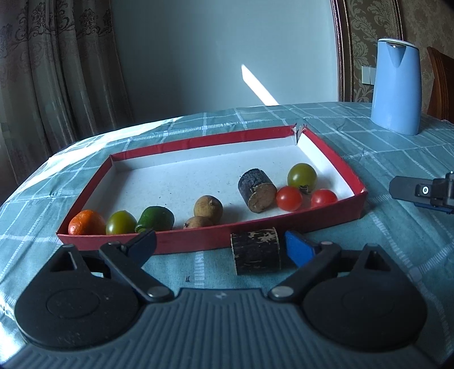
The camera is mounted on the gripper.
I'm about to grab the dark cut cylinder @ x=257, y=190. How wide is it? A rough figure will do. Best guess: 3 cm.
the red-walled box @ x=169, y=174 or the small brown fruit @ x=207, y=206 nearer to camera It looks like the small brown fruit is nearer.
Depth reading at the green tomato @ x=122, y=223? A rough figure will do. Maybe 18 cm.
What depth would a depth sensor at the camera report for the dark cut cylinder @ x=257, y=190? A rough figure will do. 20 cm.
